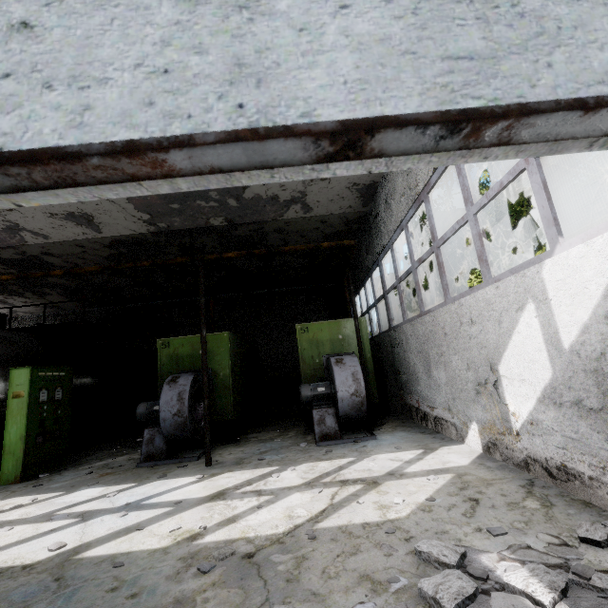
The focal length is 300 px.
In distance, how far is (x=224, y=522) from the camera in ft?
12.1

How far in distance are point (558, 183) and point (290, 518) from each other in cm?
922

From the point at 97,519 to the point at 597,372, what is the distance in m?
6.29

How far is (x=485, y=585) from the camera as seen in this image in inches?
87.6

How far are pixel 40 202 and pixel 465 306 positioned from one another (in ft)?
18.4

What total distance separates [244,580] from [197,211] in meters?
9.21

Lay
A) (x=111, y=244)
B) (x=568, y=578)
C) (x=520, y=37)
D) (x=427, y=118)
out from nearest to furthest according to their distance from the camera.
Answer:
(x=427, y=118) < (x=520, y=37) < (x=568, y=578) < (x=111, y=244)

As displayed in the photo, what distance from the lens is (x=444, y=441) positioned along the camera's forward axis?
6.09 metres

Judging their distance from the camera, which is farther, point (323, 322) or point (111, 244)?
point (111, 244)

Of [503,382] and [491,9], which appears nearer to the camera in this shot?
[491,9]

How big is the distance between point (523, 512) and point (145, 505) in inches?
191

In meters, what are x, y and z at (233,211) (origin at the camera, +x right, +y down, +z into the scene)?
(-2.28, -2.99, 9.80)

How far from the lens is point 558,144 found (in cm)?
82

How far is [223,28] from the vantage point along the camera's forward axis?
71 cm

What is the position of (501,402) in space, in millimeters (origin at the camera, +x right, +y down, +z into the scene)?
(2931, 1462, 4520)

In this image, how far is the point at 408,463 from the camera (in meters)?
5.04

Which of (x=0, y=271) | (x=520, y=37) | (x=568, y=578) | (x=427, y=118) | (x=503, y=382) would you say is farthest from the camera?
(x=0, y=271)

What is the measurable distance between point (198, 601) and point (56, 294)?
715 inches

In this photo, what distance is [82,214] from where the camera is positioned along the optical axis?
9.05m

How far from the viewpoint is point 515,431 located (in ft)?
14.0

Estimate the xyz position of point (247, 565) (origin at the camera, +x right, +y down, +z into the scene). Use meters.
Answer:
(-0.52, 2.40, 2.79)

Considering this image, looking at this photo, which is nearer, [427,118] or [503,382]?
[427,118]

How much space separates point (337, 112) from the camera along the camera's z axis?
0.66 meters
